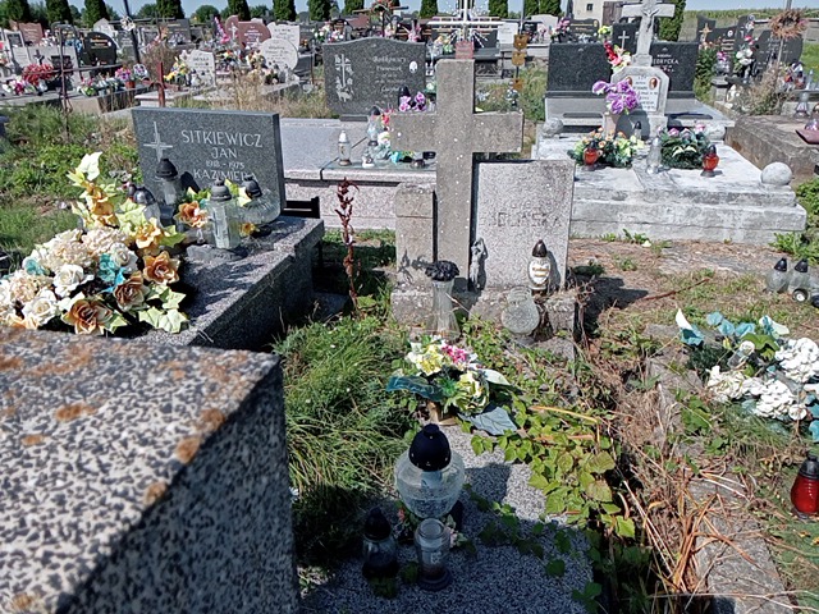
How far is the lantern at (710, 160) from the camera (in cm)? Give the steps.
Endpoints: (711, 144), (709, 176)
True size ≈ 26.3 cm
Apparent size = √((711 − 709)² + (176 − 144)²) = 32 px
Focal length ≈ 660 px
Depth = focal length × true size / apparent size = 660 × 26.3 / 32 = 542.4 cm
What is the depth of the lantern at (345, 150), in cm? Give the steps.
Endpoints: (343, 129), (344, 165)
True size ≈ 27.6 cm
Apparent size = √((344 − 343)² + (165 − 129)²) = 36 px
Depth = focal length × true size / apparent size = 660 × 27.6 / 36 = 506.0 cm
